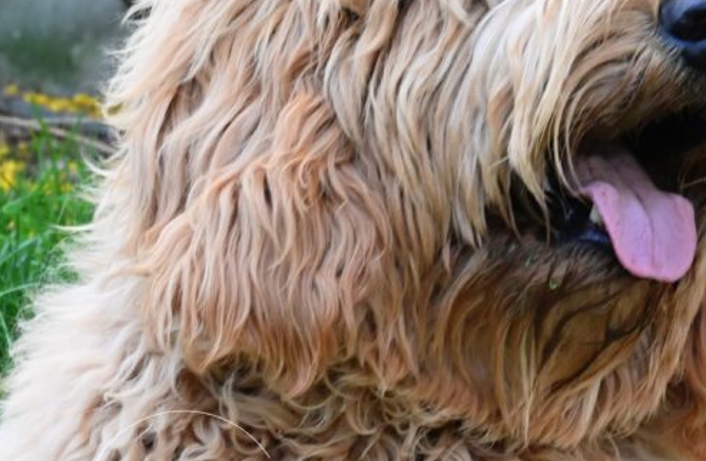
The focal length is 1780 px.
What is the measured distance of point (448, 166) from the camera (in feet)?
7.82

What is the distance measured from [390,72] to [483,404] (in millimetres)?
475

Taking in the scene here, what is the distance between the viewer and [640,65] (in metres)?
2.27

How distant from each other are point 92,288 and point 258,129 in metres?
0.49

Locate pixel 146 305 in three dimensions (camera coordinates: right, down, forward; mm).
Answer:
(-285, 104, 2476)

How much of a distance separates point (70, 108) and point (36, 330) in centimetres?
424

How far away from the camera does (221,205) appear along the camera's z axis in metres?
2.38

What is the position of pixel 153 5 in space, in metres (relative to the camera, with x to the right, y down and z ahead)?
(-0.30, -0.34, 2.67)

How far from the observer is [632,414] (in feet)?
8.35

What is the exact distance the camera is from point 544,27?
90.0 inches

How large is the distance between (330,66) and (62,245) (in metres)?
1.56

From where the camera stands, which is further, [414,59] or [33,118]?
[33,118]

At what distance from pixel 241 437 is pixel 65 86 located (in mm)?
5858

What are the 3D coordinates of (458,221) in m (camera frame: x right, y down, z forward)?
(0.14, -0.01, 2.41)

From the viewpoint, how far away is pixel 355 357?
2.41 m

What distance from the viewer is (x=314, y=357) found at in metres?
2.37

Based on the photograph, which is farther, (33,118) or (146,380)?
(33,118)

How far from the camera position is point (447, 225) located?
7.93 ft

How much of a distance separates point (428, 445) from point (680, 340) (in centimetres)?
39

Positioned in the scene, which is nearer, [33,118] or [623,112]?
[623,112]

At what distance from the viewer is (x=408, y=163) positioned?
2.39m
